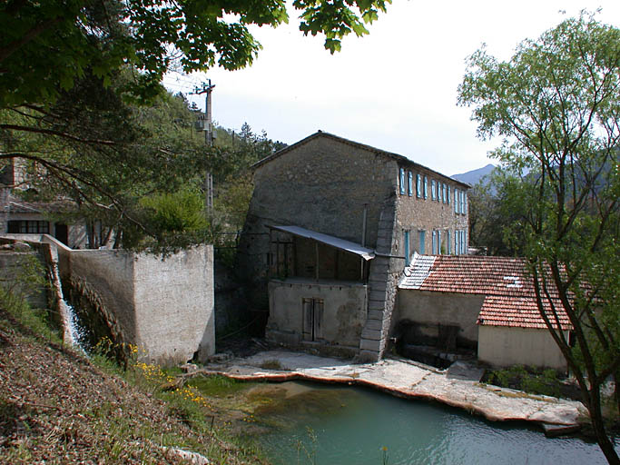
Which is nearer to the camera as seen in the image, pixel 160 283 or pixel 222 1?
pixel 222 1

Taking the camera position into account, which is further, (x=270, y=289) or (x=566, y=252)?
(x=270, y=289)

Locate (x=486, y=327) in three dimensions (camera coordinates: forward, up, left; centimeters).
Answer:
(1362, -298, -554)

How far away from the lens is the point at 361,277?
641 inches

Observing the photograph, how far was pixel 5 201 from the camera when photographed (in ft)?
58.0

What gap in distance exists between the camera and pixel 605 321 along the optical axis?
300 inches

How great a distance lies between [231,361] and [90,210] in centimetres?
714

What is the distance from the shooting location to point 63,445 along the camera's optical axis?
14.1ft

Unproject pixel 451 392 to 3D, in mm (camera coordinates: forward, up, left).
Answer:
(11695, -4324, -3822)

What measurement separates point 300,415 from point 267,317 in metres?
7.99

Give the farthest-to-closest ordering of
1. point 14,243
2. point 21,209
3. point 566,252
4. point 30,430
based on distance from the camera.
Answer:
point 21,209, point 14,243, point 566,252, point 30,430

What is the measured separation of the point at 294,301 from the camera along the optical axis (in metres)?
16.1

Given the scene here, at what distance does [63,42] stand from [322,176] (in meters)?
13.3

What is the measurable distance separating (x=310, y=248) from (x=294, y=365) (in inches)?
217

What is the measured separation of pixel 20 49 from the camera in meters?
4.66

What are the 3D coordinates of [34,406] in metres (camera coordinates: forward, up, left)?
(4.82, -1.93, 3.06)

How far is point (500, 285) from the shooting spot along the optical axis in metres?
15.0

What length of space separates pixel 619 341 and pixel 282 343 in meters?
11.2

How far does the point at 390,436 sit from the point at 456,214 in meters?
16.9

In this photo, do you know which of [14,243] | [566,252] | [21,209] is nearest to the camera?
[566,252]

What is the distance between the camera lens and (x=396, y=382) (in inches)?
488

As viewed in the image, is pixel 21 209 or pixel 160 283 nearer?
pixel 160 283

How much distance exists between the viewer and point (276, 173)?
747 inches
